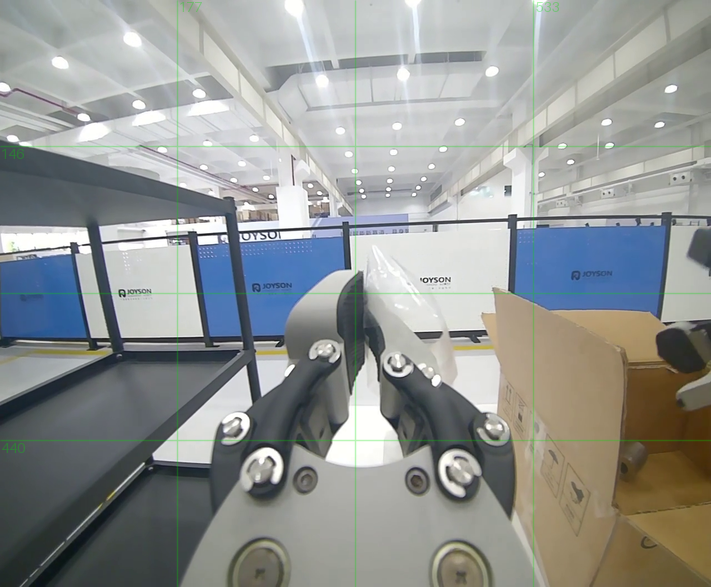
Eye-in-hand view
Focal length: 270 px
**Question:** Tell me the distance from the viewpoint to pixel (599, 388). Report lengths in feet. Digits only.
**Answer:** 0.6

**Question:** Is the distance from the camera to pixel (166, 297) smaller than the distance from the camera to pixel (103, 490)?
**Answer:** No

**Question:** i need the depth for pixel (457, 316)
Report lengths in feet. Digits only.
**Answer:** 8.0

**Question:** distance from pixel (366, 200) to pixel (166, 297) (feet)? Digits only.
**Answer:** 20.6

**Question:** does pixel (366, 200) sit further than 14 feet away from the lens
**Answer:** Yes

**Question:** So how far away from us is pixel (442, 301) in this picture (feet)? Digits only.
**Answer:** 8.0

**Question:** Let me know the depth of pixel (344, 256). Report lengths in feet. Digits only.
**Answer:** 7.9

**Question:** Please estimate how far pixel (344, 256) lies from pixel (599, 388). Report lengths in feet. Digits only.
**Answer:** 7.5

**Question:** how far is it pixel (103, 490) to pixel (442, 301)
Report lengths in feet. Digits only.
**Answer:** 7.9

